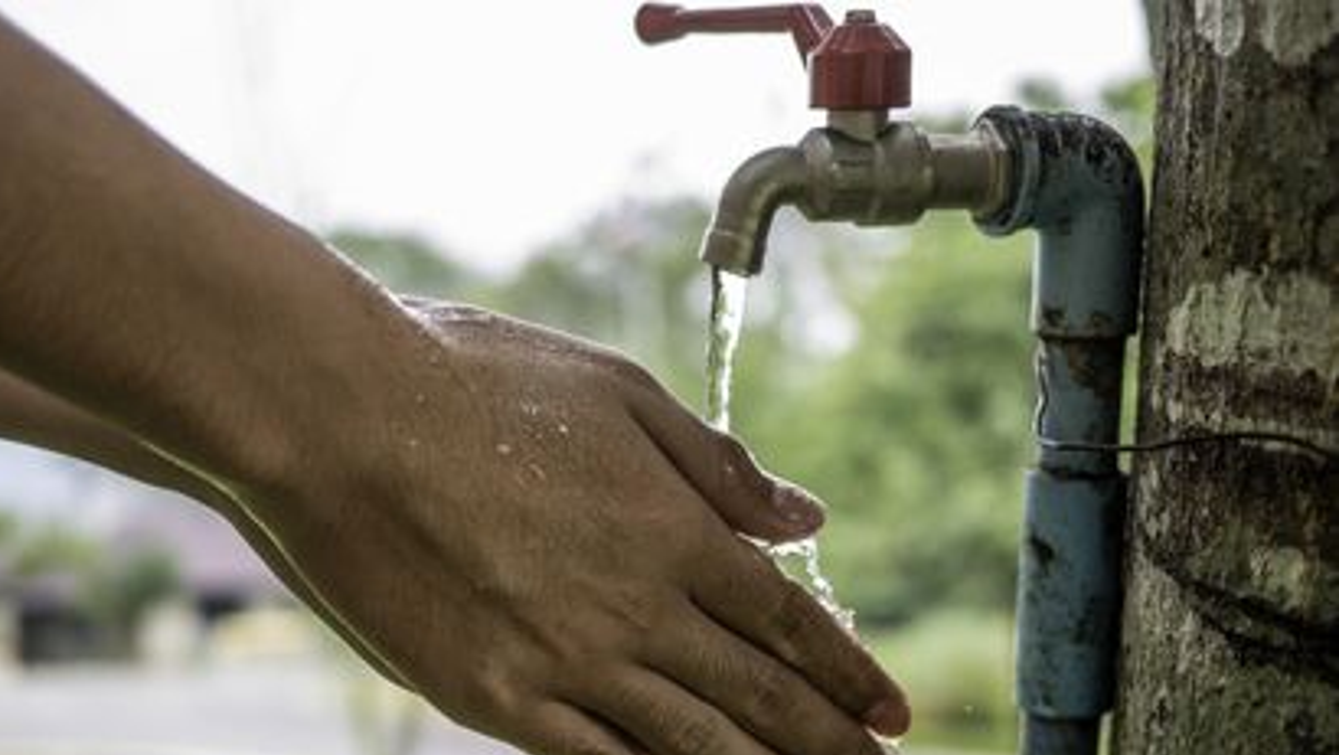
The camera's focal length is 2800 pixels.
1. So how far away from us is the surface at (1334, 8) in this picture? Tell me briefly.
654 mm.
2. Give me the depth of the pipe joint at (1072, 220). Tell me briefly.
733 mm, roughly.
3. Could you work out the distance between the surface at (1334, 8) and the pipe joint at (1072, 220)? Tell me briefly.
approx 100 mm
4. From where this photo was taken, how far away is the surface at (452, 393)? Tell me briefly.
Its depth is about 684 mm.
